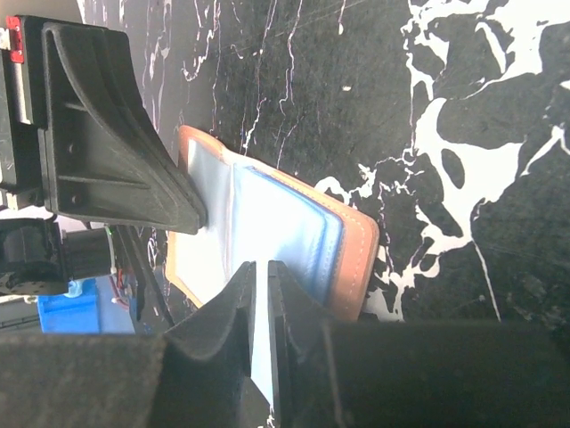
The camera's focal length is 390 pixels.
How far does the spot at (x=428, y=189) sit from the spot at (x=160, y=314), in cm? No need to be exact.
About 32 cm
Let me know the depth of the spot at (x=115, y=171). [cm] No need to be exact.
About 21 cm
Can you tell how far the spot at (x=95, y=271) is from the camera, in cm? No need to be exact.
About 45 cm
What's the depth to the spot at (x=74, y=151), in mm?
About 205 mm
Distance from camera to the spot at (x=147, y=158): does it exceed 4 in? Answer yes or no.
Yes
